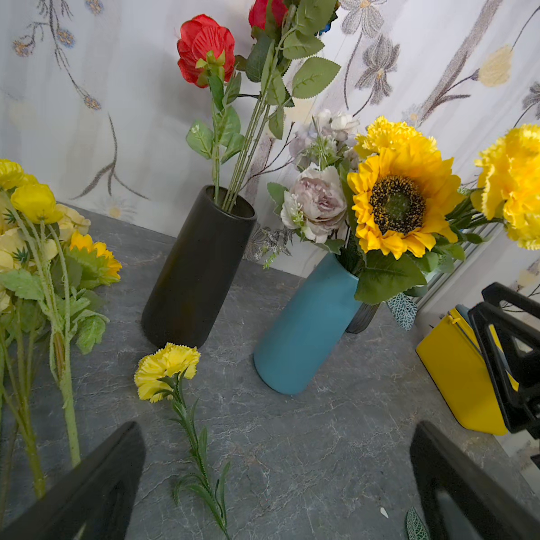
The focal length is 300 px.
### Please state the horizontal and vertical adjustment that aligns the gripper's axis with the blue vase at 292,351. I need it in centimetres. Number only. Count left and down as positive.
-2.6, 19.6

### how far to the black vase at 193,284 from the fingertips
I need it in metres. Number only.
0.278

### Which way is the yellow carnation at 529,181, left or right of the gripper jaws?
right

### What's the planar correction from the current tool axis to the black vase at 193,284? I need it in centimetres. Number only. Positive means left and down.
9.4, 8.9

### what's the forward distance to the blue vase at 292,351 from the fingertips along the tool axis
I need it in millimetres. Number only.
259

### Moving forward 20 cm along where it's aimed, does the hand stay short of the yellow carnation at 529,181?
nope

